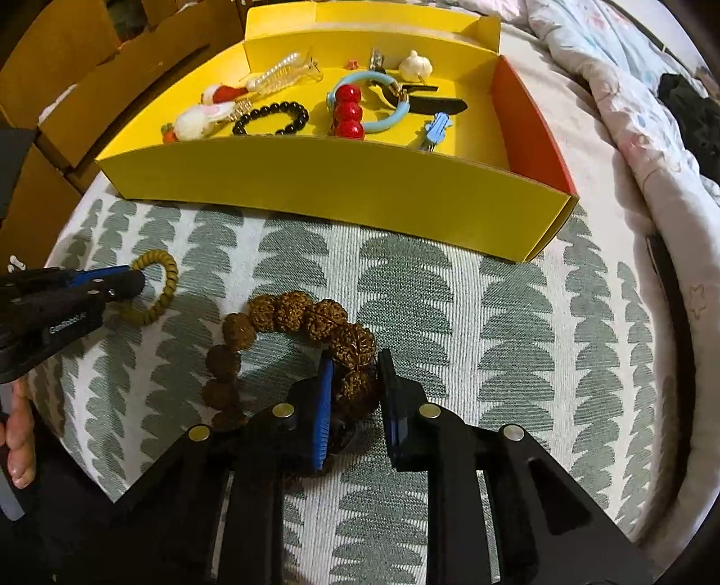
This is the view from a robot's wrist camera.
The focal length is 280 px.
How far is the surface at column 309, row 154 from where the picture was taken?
0.115 metres
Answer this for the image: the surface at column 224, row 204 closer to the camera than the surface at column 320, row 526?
no
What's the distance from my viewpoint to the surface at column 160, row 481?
0.044 metres
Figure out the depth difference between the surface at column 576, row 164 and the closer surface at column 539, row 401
0.074 metres
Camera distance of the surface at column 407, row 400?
0.084 metres
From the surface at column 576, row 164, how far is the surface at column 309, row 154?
0.260 metres
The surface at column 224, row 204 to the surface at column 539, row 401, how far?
0.238 metres
